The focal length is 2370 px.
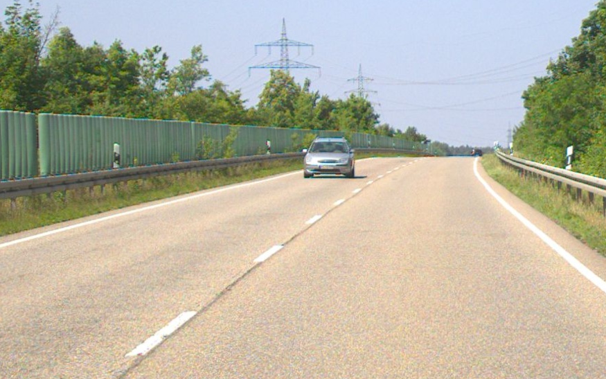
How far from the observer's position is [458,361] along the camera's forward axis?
52.2 feet

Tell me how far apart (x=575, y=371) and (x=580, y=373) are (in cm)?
22

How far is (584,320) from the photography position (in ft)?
64.2

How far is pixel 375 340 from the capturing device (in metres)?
17.4

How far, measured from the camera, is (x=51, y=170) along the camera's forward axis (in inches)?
1762

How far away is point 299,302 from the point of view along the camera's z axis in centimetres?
2135

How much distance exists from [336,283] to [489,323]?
495 cm

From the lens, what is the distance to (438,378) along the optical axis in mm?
14737

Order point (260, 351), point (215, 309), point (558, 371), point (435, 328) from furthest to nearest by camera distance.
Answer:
point (215, 309) → point (435, 328) → point (260, 351) → point (558, 371)

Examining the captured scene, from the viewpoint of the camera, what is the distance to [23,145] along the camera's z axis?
41838 millimetres

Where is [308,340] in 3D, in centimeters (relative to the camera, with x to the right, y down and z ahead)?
(4, 109, 1731)

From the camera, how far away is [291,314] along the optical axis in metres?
19.6

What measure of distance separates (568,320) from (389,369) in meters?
4.63

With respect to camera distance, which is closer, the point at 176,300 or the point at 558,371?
the point at 558,371

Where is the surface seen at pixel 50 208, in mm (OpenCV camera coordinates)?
(-4183, 306, 39769)

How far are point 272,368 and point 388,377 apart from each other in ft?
3.02

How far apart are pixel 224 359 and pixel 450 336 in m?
2.62

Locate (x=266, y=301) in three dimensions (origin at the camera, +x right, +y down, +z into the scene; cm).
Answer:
(-32, 99, 2118)

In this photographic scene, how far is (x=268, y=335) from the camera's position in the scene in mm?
17802

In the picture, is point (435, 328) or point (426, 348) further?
point (435, 328)

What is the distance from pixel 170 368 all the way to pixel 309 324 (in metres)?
3.59

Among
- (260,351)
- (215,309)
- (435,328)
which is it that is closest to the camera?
(260,351)
